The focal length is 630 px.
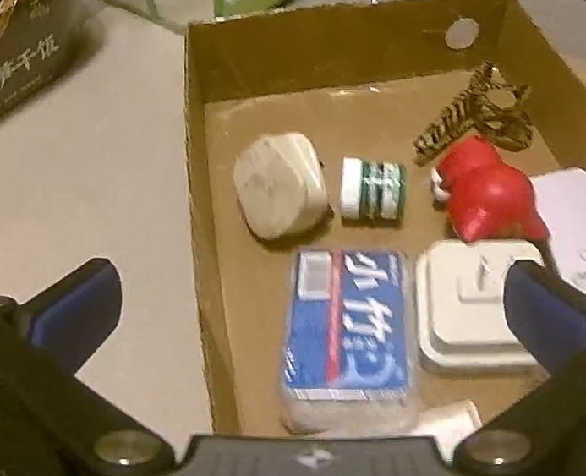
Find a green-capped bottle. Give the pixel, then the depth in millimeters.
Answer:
(374, 191), 320 millimeters

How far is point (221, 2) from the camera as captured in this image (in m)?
0.414

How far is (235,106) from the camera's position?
39.9 cm

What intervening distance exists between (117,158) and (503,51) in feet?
0.868

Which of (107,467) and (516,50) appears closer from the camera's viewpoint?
(107,467)

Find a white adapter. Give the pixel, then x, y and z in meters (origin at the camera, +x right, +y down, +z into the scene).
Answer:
(471,322), at (0.077, 0.039, 0.267)

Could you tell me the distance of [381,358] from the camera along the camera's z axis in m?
0.249

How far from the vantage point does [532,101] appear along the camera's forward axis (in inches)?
14.62

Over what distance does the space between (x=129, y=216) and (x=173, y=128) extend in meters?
0.076

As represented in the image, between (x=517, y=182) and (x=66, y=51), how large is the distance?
0.329 m

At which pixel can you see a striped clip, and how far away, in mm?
(479, 111), 380 mm

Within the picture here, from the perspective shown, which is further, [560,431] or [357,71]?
[357,71]

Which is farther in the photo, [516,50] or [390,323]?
[516,50]

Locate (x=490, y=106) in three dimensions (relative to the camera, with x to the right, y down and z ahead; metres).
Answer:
(0.126, -0.082, 0.384)

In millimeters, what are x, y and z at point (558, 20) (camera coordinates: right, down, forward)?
(214, -167, 451)

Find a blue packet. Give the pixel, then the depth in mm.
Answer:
(348, 339), 255 mm

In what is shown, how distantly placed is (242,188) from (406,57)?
154 mm

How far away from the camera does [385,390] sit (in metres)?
0.241

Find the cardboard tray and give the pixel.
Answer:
[196,119]

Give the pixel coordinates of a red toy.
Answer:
(488, 191)

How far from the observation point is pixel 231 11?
0.423 metres

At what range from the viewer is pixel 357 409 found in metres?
0.245

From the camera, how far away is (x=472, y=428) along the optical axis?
257 mm
